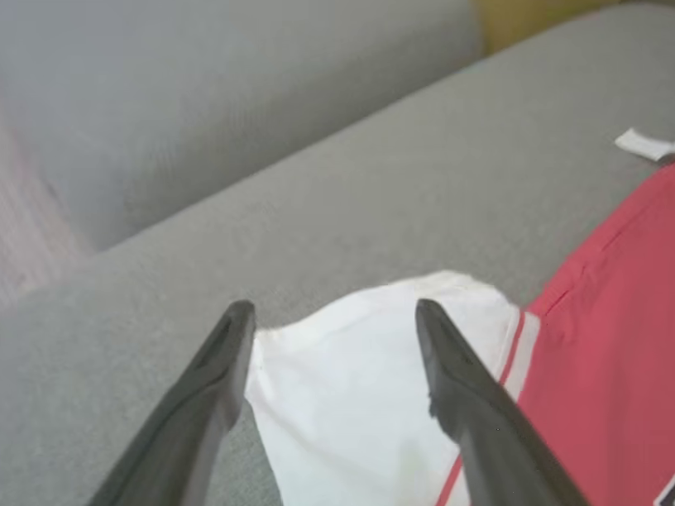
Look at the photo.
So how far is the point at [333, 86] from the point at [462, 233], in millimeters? 274 mm.
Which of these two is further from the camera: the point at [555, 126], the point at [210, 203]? The point at [555, 126].
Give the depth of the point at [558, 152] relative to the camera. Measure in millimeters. 301 mm.
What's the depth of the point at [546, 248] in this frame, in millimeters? 246 mm.
